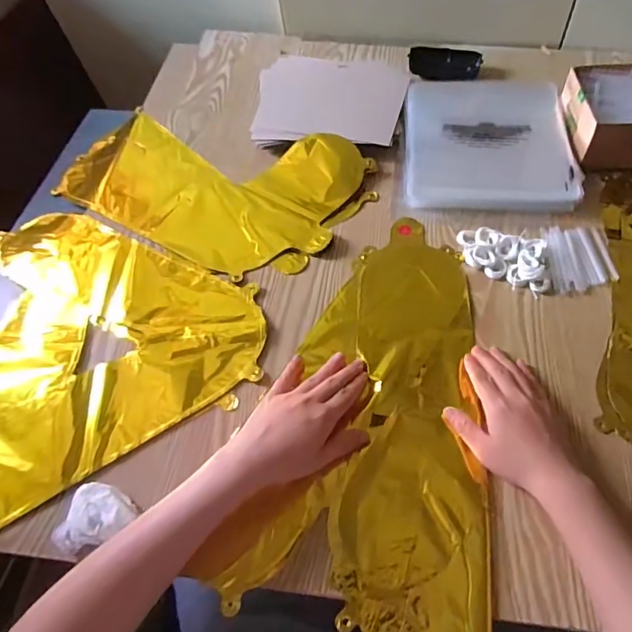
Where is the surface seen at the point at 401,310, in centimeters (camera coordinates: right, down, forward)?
(9.6, -0.7, 51.5)

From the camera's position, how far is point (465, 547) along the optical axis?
38.6cm

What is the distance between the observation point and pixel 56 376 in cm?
52.7

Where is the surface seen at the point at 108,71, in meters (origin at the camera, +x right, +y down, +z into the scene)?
(-0.459, -0.550, 1.105)

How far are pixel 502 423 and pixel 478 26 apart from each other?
2.338 ft

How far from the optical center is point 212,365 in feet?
1.670

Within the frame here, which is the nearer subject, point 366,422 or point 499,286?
point 366,422

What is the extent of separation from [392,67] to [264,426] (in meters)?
0.601

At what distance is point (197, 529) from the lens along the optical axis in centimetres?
38.5

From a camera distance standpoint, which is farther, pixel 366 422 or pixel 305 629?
pixel 305 629

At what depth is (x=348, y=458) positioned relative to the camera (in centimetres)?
44.3

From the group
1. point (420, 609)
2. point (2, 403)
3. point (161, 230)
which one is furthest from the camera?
point (161, 230)

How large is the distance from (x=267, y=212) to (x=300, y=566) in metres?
0.406

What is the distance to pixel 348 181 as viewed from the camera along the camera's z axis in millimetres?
620

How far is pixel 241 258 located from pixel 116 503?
0.953 ft

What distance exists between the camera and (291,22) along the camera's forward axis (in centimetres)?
82.4

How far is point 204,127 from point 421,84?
1.112 ft

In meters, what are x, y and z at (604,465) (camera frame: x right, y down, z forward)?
(0.265, 0.138, 0.405)

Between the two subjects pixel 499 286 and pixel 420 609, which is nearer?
pixel 420 609

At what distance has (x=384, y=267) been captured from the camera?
54.9 centimetres

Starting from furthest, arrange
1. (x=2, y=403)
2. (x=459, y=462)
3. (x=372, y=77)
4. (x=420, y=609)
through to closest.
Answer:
(x=372, y=77) → (x=2, y=403) → (x=459, y=462) → (x=420, y=609)

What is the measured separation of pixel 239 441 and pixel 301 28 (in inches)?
29.35

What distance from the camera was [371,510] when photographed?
408 millimetres
